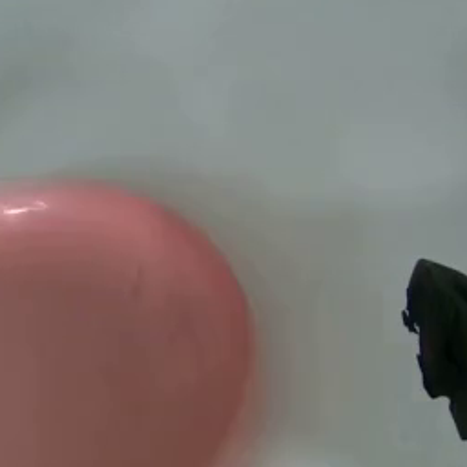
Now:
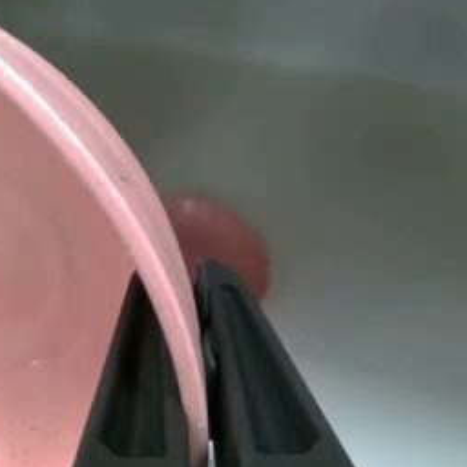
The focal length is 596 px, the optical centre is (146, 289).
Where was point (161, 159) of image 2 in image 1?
out of view
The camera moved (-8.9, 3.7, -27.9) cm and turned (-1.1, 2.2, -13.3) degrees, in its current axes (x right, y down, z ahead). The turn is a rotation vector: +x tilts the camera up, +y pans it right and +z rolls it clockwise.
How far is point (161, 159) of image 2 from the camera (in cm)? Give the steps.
Same point in image 1: out of view, so can't triangulate
Estimated depth ≈ 48.5 cm
